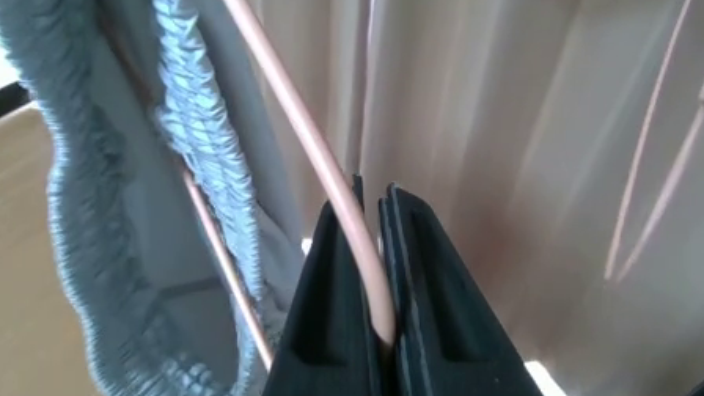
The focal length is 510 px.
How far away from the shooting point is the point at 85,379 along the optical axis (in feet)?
3.53

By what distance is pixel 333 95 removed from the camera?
3.063 feet

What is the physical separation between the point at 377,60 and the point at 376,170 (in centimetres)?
23.1

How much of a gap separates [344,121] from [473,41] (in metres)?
0.31

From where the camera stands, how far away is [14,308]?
3.856 ft

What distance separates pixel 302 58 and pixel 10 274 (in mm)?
956

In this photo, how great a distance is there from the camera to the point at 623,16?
62.9 centimetres

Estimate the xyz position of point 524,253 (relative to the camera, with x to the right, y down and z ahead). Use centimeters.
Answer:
(31.8, 10.5, 95.2)

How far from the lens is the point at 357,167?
1017mm

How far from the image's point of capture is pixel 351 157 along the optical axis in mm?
1010

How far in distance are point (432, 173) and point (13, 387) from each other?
99.5 centimetres

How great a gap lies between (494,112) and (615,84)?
0.16 meters

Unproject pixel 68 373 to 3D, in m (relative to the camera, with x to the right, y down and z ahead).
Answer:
(-0.625, 0.385, 1.074)

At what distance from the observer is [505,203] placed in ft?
2.94

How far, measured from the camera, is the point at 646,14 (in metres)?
0.61

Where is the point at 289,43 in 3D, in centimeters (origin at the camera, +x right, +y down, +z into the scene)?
(-10.6, -26.0, 87.2)

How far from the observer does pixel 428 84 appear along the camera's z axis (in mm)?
819

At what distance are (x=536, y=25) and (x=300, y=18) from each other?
363mm
